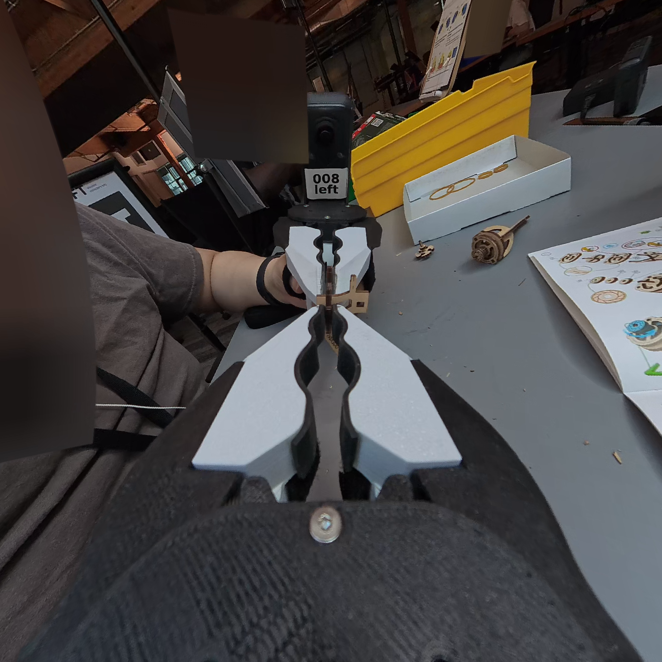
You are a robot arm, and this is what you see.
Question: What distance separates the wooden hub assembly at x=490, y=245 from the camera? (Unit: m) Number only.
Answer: 0.255

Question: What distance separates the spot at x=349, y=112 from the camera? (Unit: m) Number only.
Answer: 0.211

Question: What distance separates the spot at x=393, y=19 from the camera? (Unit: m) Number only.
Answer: 4.951

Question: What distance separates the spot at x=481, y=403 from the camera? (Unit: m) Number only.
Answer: 0.170

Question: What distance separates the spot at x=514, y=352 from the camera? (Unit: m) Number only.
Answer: 0.186

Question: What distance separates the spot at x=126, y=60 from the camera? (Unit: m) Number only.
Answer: 3.803

